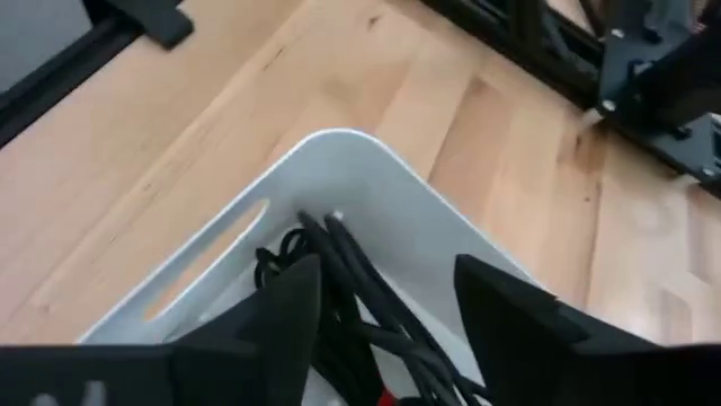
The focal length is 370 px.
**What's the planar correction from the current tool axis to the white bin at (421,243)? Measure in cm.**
2.0 centimetres to the right, 2.5 centimetres down

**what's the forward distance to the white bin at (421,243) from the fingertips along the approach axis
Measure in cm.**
6.7 centimetres

